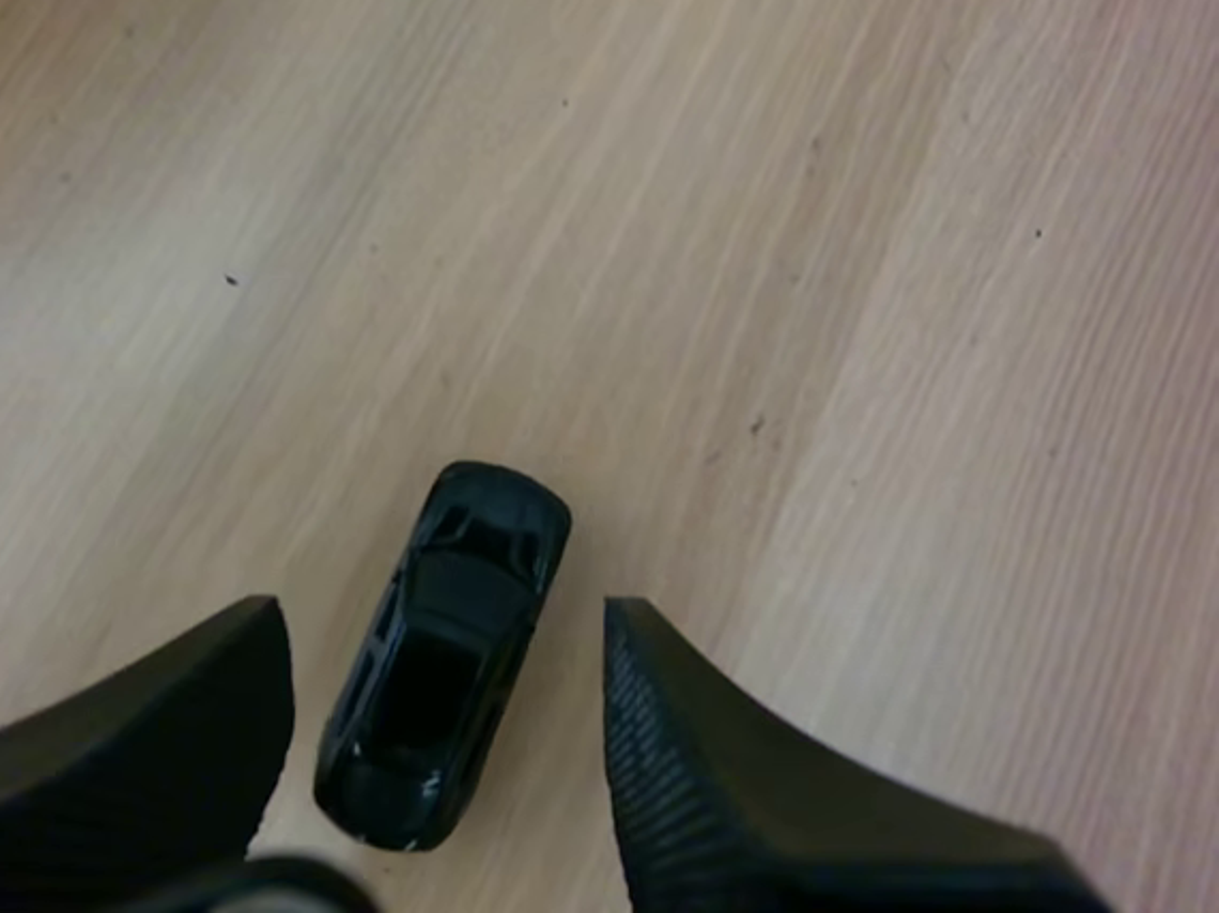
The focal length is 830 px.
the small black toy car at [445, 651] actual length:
6.7 cm.
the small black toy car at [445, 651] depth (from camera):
14.0 cm.
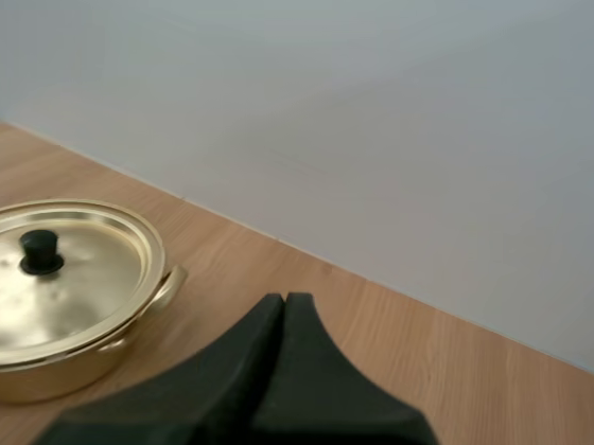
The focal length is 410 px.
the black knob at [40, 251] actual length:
3.3 cm.
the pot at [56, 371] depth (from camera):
26.6 cm.
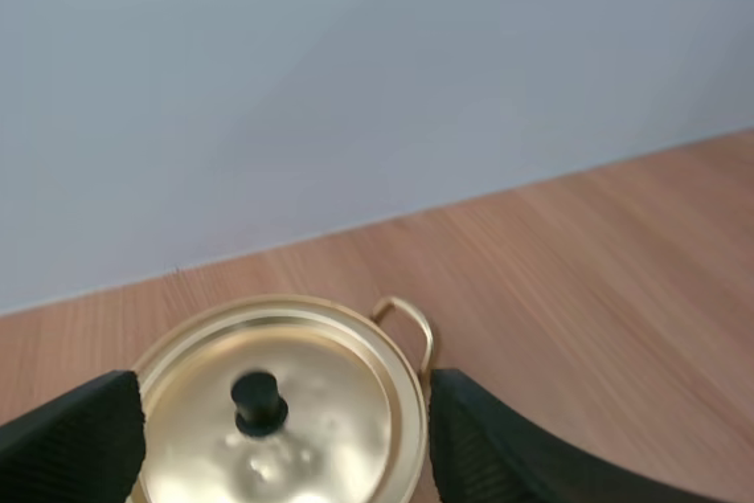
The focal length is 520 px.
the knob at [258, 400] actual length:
3.4 cm.
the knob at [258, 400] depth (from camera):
24.8 cm.
